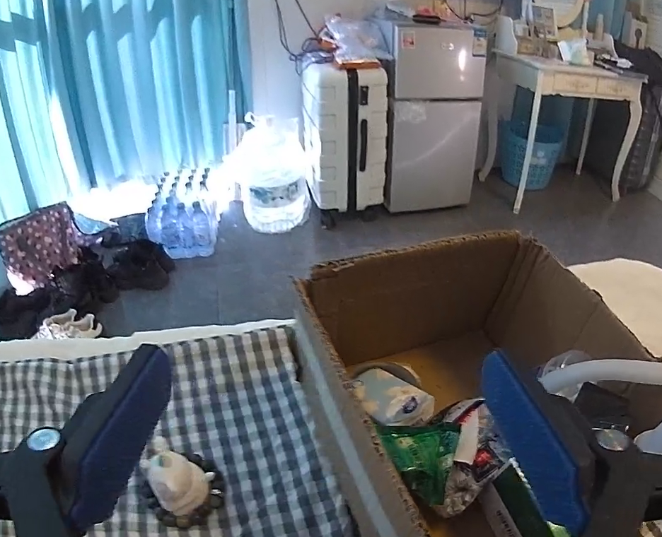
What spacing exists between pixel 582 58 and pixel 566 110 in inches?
19.42

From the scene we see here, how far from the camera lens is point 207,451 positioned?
1.224 ft

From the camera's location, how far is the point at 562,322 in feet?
1.181

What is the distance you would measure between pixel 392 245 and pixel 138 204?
1176 mm

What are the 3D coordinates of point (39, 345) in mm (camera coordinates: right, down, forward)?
(-363, 104, 453)

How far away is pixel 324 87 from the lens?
1455mm

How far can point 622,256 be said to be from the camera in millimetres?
1601

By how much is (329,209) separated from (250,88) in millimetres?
650

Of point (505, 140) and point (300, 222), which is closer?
point (300, 222)

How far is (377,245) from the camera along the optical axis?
170.1cm

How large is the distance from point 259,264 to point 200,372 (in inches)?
46.40

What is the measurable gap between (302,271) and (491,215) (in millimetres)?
905

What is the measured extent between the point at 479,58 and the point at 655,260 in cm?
119.1

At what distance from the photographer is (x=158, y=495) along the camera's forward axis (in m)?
0.304

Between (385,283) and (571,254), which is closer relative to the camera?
(385,283)

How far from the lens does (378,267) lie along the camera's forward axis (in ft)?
1.160

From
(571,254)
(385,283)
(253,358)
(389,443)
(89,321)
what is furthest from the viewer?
(571,254)

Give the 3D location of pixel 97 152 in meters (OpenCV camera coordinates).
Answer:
(-1.134, -0.545, 1.845)

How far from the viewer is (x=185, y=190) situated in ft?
5.349

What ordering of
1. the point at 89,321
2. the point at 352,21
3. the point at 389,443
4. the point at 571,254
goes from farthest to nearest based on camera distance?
the point at 571,254 > the point at 352,21 > the point at 89,321 > the point at 389,443

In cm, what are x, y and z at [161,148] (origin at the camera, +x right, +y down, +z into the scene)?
(-80.9, -56.1, 191.6)

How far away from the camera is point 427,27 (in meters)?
1.408

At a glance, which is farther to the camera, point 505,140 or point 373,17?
point 505,140
